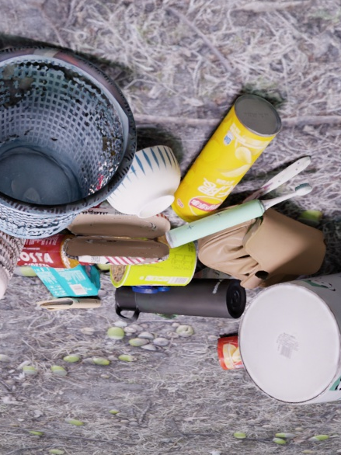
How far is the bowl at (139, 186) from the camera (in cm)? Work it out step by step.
Edge pixels: (170, 148), (128, 215)
Real size across the line of sight ≈ 11.2 cm
Size in pixels = sqrt((170 - 128)^2 + (215 - 148)^2) = 79 px
Focal length ≈ 710 px
Distance = focal length * real size / size in pixels = 710 * 11.2 / 79 = 100.7 cm
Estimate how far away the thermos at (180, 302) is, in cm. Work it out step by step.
Edge pixels: (114, 300), (246, 298)
Real size across the line of sight ≈ 23.0 cm
Size in pixels = sqrt((246 - 114)^2 + (300 - 298)^2) = 132 px
Distance = focal length * real size / size in pixels = 710 * 23.0 / 132 = 123.7 cm
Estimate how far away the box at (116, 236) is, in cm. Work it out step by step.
Edge pixels: (62, 245), (169, 248)
Real size across the line of sight ≈ 16.2 cm
Size in pixels = sqrt((169 - 62)^2 + (248 - 245)^2) = 107 px
Distance = focal length * real size / size in pixels = 710 * 16.2 / 107 = 107.5 cm
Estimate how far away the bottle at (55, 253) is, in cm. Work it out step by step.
Edge pixels: (16, 263), (85, 263)
Real size across the line of sight ≈ 11.5 cm
Size in pixels = 85 - 16 = 69 px
Distance = focal length * real size / size in pixels = 710 * 11.5 / 69 = 118.3 cm
